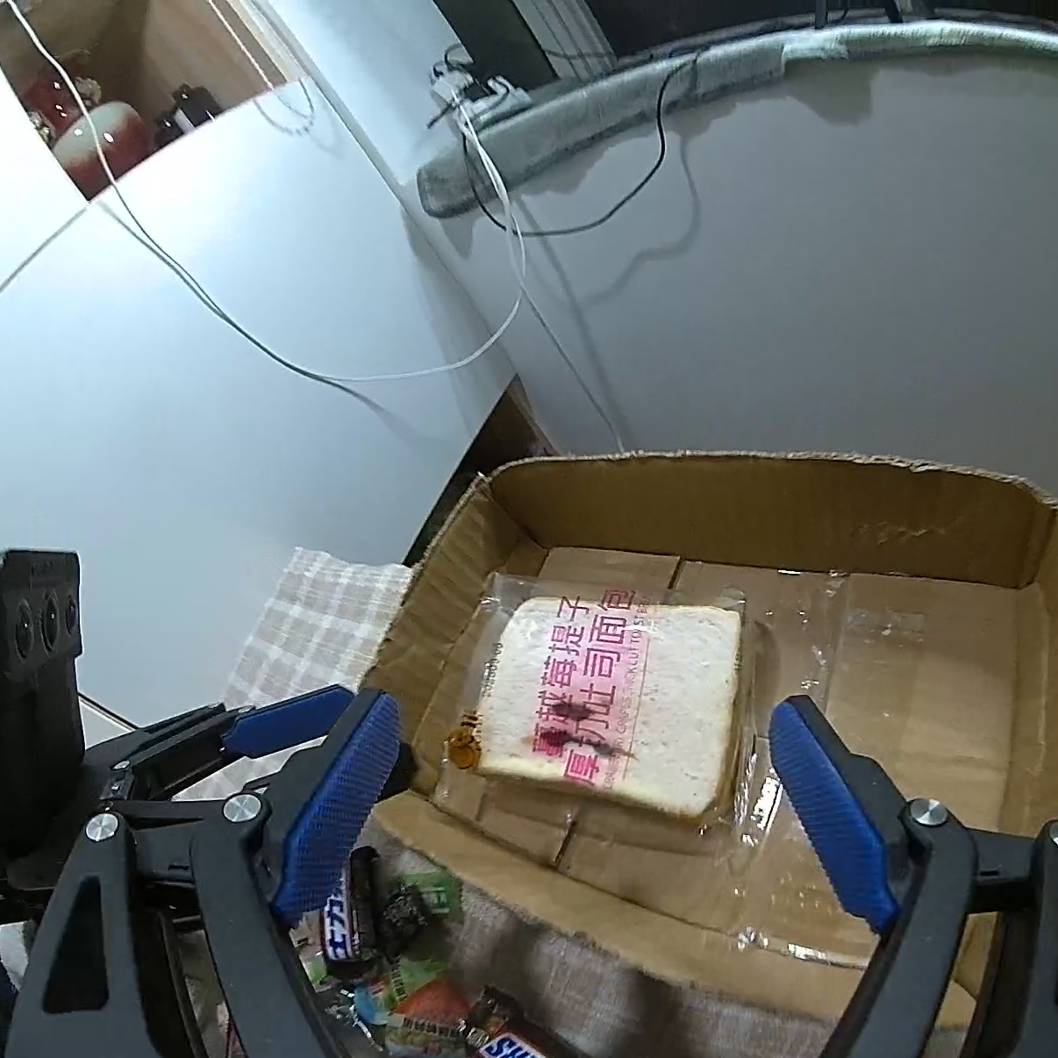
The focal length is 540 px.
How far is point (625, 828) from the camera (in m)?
0.193
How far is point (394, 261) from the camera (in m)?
0.540
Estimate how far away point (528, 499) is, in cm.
27.2
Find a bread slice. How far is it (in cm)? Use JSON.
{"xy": [632, 718], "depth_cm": 18.5}
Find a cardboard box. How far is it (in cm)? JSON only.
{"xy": [925, 599], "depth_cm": 18.8}
